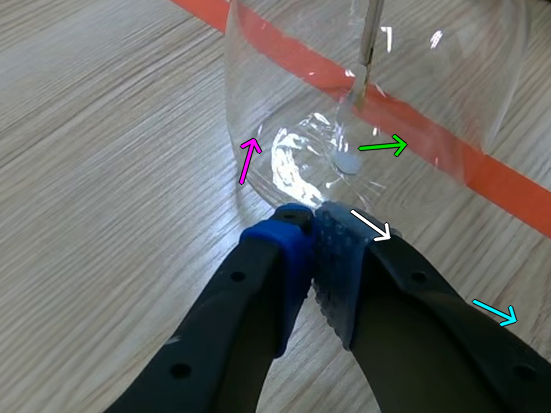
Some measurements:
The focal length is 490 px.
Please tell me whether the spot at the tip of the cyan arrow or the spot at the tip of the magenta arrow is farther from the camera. the spot at the tip of the magenta arrow
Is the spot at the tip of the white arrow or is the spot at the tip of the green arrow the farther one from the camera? the spot at the tip of the green arrow
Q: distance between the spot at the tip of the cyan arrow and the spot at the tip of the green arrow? about 7.7 centimetres
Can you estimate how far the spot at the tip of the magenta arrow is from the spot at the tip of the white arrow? about 9.4 centimetres
